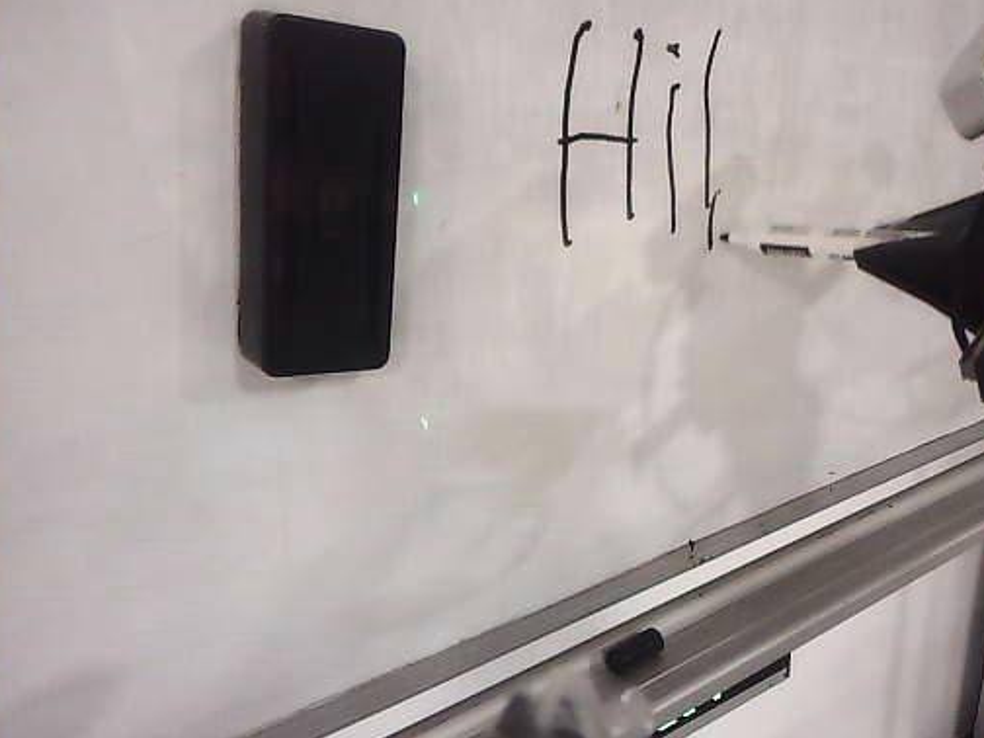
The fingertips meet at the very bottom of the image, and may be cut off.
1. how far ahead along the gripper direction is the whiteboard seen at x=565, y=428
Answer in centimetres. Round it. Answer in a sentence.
The forward distance from the fingertips along the gripper's pointing direction to the whiteboard seen at x=565, y=428 is 32 centimetres.
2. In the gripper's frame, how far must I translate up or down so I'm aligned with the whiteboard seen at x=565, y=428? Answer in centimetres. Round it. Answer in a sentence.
The TCP, moving up or down in the gripper's frame to center on the whiteboard seen at x=565, y=428, needs to go 17 centimetres down.
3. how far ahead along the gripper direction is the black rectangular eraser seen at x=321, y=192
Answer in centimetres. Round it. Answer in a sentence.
The forward distance from the fingertips along the gripper's pointing direction to the black rectangular eraser seen at x=321, y=192 is 24 centimetres.
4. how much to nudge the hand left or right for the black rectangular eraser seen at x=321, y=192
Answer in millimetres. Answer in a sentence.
The left/right gap between the gripper fingers and the black rectangular eraser seen at x=321, y=192 measures 100 millimetres left.
